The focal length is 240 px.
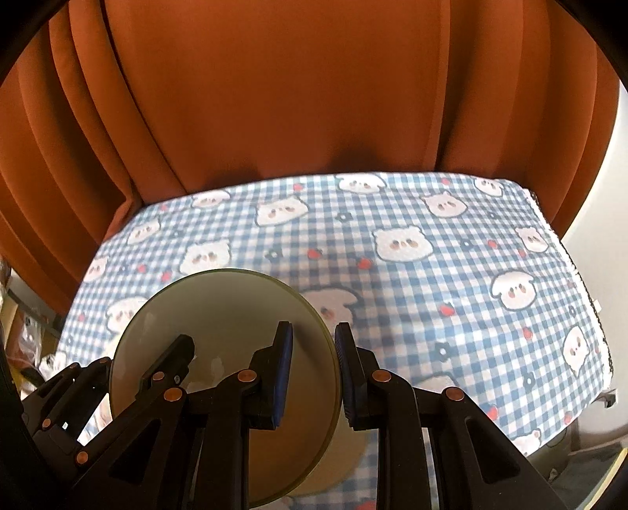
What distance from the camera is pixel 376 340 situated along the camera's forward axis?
27.9 centimetres

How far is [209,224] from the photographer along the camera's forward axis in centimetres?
43.9

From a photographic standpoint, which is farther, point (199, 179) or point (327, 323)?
point (199, 179)

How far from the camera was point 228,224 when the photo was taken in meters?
0.433

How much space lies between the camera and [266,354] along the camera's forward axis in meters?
0.089

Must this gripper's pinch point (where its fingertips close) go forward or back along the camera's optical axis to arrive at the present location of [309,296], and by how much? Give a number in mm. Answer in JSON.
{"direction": "forward", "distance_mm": 197}

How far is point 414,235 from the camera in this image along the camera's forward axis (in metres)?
0.381

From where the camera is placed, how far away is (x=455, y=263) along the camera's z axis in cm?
34.0

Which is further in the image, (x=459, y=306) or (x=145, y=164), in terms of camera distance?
(x=145, y=164)

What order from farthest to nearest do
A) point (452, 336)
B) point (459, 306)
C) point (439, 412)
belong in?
point (459, 306), point (452, 336), point (439, 412)

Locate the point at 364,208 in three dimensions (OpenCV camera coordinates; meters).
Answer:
(0.095, -0.111, 0.431)

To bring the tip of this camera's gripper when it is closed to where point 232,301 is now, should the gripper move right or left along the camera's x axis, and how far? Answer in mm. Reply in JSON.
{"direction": "left", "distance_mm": 44}

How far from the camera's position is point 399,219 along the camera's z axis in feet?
1.337

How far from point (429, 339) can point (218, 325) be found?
0.254 metres

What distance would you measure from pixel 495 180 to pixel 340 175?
42.1cm

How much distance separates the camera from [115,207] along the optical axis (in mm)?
514

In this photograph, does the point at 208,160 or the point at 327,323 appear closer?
the point at 327,323

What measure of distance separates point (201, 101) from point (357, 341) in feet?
1.573

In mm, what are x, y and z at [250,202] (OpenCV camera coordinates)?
(-125, -135, 467)

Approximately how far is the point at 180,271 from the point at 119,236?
0.279 meters

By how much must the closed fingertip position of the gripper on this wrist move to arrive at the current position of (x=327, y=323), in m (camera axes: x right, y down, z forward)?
(0.018, 0.033, 0.170)

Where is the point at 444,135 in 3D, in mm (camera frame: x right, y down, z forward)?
(294, -299, 421)

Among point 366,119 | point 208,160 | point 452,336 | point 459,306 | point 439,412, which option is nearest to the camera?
point 439,412

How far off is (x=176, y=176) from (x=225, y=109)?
0.210 metres

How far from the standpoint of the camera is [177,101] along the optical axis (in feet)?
1.052

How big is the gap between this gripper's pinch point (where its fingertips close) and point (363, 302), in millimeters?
196

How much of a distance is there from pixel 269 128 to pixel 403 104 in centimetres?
26.3
